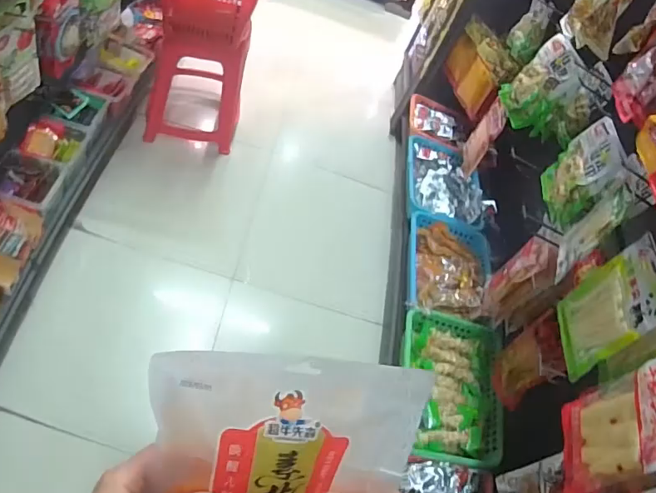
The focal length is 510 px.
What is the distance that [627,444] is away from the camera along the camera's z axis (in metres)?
0.60

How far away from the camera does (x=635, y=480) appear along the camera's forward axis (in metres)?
0.57

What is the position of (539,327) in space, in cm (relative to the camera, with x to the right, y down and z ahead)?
(49.1, 17.4, 109.4)

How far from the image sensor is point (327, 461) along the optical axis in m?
0.31

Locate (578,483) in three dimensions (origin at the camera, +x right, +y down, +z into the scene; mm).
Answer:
(405, 352, 665)

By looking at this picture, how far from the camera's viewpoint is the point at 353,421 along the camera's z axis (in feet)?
1.05

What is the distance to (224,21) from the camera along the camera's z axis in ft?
4.34

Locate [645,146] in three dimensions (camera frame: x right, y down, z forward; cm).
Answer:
(55.5, -18.3, 75.0)

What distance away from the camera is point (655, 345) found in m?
0.74

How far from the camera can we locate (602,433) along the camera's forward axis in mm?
657

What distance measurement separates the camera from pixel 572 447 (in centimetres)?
70.9

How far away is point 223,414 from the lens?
289 millimetres
